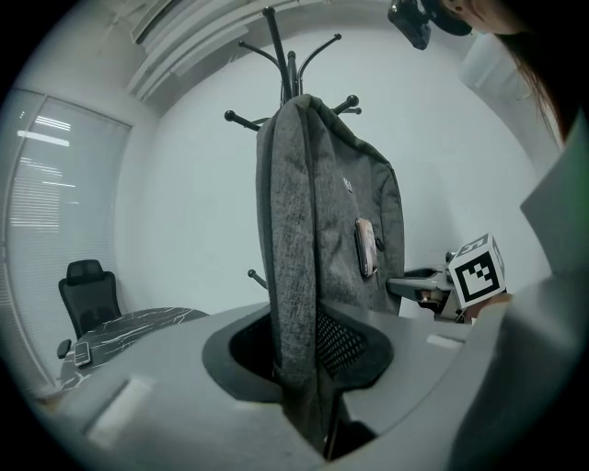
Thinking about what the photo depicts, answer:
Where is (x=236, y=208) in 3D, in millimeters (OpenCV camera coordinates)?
(-250, -110, 569)

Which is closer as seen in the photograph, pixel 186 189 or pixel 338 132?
pixel 338 132

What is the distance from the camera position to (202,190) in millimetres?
638

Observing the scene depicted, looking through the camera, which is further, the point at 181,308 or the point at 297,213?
the point at 181,308

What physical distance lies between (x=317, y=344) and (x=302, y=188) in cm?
11.1

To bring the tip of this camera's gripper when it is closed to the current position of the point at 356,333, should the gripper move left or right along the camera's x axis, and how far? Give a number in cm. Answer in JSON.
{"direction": "right", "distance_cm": 2.1}

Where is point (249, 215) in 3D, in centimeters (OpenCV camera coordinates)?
(-17.9, -7.4, 54.8)

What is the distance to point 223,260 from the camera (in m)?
0.589

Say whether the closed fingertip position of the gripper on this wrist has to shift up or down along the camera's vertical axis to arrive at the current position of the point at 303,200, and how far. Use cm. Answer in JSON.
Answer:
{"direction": "up", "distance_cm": 7.5}

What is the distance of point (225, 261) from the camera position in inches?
23.05

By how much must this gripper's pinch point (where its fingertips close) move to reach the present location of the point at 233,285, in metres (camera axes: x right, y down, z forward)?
(-0.280, 0.180, 0.463)

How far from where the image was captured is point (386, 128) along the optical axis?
404 millimetres

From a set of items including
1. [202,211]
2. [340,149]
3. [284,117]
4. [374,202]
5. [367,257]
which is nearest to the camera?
[284,117]

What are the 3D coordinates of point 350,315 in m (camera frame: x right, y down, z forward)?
(0.030, 0.044, 0.064)

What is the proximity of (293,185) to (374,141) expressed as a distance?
551mm

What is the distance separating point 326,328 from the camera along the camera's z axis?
77mm

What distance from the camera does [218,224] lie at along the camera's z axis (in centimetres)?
59.7

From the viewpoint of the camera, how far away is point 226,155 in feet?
1.954

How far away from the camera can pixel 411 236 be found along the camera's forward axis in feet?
1.284

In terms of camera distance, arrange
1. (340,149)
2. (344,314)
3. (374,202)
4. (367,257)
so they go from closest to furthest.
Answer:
(344,314) < (367,257) < (340,149) < (374,202)

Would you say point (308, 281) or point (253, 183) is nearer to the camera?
point (308, 281)

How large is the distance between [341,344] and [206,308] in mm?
827

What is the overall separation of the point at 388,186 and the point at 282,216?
0.228 metres

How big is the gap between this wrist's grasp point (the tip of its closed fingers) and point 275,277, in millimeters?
43

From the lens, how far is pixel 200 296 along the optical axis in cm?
63.8

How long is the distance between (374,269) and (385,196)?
14.2 cm
